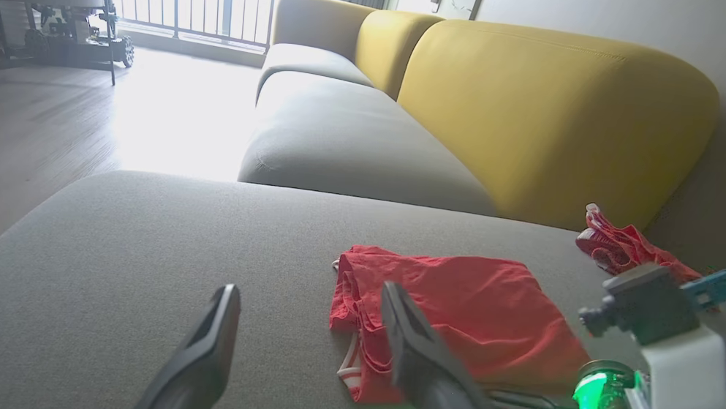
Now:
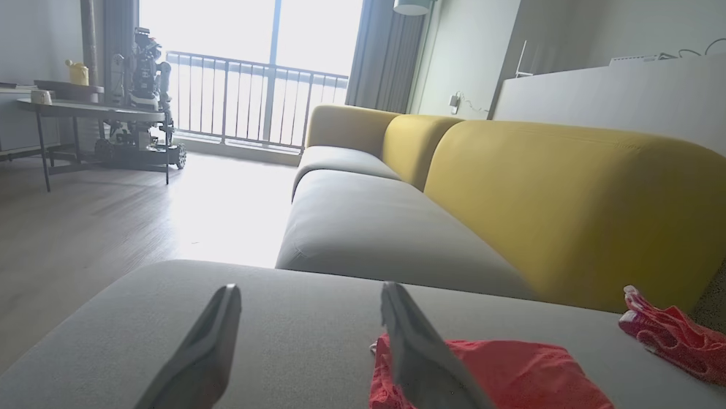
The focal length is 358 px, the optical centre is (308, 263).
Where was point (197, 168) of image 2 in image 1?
[147, 66]
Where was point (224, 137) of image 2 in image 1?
[177, 29]
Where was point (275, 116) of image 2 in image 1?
[236, 6]
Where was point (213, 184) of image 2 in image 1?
[167, 87]
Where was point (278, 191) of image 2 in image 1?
[240, 94]
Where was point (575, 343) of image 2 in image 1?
[534, 259]
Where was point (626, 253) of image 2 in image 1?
[592, 171]
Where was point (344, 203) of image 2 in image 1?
[312, 110]
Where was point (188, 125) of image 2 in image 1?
[135, 14]
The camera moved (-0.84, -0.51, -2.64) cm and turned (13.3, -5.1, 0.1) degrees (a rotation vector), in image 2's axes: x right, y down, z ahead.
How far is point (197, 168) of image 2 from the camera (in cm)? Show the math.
In image 1: (147, 66)
Lens distortion: small
Corrected for the turn = (147, 66) rotated by (-13.3, 5.1, -0.1) degrees = (196, 168)
Disparity in x = 196 - 197 = -1 px, too small to triangulate
Depth ≈ 308.0 cm
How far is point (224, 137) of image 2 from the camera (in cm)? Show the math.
In image 1: (177, 29)
Lens distortion: small
Corrected for the turn = (177, 29) rotated by (-13.3, 5.1, -0.1) degrees = (224, 138)
Disparity in y = 138 - 137 = 1 px, too small to triangulate
Depth ≈ 397.4 cm
